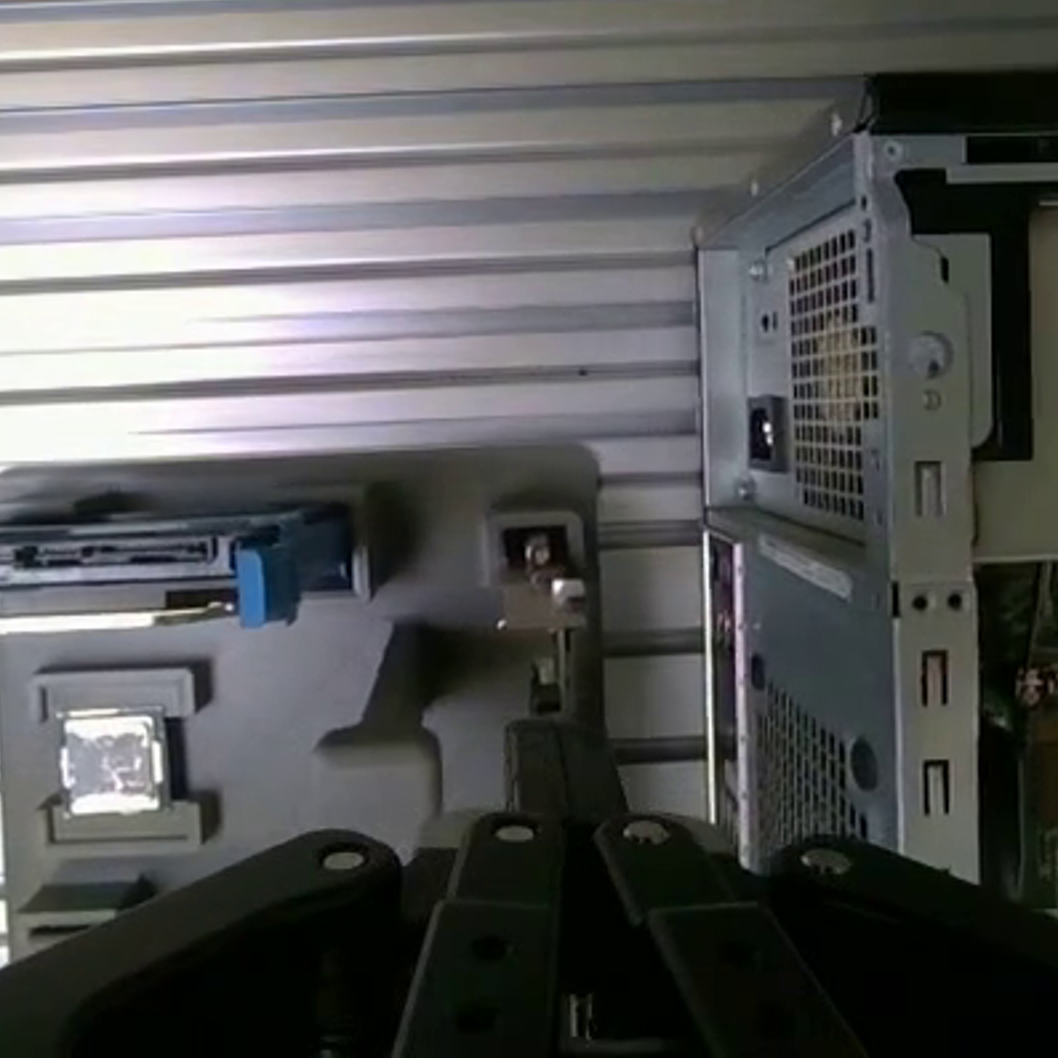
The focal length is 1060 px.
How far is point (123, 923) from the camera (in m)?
0.10
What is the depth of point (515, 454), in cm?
37.5
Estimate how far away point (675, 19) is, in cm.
37.5
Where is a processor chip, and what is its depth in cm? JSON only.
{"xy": [110, 750], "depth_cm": 36.0}
